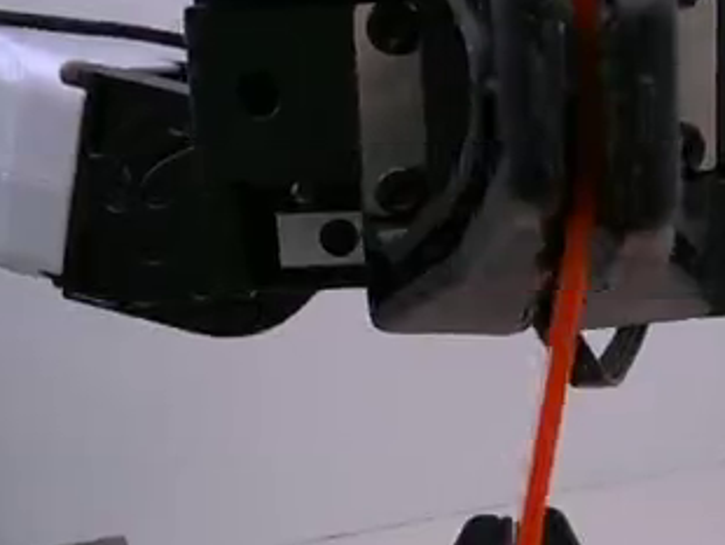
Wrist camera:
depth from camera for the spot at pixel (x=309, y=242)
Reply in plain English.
I'd say 5.9 inches.
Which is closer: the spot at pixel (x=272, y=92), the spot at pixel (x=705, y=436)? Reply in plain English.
The spot at pixel (x=272, y=92) is nearer.
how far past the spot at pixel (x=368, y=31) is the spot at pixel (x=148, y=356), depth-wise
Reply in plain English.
About 29.0 inches.
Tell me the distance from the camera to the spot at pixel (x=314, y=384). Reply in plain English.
I'd estimate 34.2 inches.
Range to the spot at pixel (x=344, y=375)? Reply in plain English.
Around 34.2 inches.
